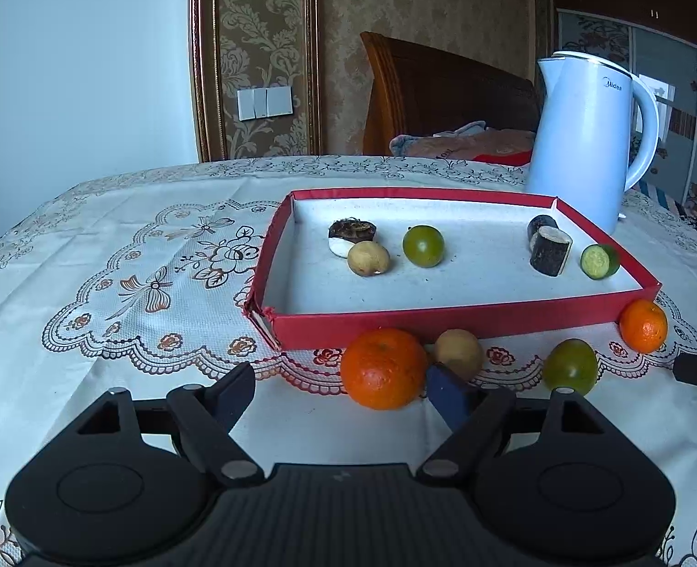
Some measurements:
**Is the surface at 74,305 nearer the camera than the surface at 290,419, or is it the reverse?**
The surface at 290,419.

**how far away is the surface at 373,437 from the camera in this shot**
6.0 inches.

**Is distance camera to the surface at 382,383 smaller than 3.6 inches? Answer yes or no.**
No.

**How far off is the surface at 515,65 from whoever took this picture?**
73.9 inches.

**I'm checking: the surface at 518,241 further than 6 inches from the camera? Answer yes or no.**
Yes.

